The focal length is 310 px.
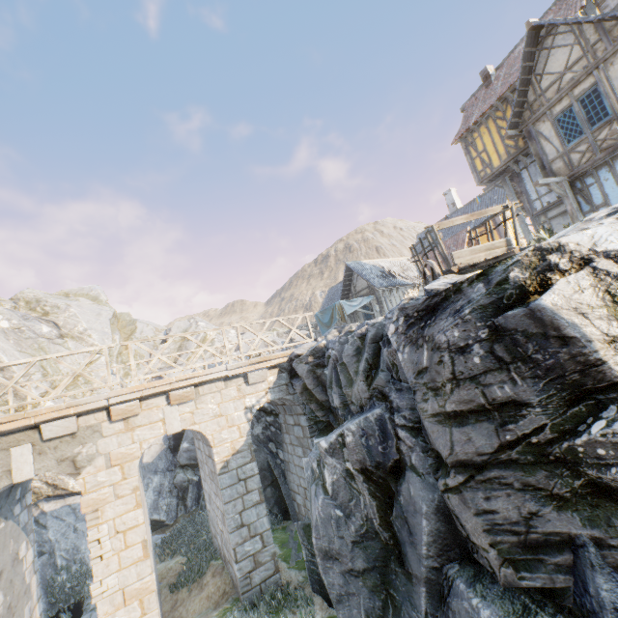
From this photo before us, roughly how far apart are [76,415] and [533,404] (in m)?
9.35

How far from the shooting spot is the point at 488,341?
430cm

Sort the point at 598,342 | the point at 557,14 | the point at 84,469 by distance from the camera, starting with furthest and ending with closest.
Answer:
the point at 557,14 > the point at 84,469 > the point at 598,342

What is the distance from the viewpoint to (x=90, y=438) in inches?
298

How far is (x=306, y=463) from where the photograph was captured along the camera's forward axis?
1046 centimetres

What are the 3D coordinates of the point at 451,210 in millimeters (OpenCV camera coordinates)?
(13979, -9714, 30328)

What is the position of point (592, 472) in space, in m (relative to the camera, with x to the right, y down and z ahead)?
(3.27, 1.89, 3.56)

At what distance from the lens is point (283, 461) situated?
491 inches

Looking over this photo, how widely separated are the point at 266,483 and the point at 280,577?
4.23 meters

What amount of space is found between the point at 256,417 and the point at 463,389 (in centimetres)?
999

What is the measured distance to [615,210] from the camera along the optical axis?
4258 millimetres

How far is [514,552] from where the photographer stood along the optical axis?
4113 mm

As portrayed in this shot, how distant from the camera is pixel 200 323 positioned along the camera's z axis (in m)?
32.4

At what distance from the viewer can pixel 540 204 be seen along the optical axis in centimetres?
1559

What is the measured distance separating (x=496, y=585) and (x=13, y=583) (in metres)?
10.9

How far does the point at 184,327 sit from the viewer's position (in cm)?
3175

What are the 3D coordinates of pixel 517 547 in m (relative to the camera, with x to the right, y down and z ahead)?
(2.76, 3.16, 4.10)

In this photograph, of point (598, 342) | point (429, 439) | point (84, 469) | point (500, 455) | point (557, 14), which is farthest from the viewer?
point (557, 14)

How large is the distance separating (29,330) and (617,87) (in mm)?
33776

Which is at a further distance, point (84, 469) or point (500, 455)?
point (84, 469)

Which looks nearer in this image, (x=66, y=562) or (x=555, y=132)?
(x=555, y=132)

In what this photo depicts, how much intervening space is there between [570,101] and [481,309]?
13.1 meters
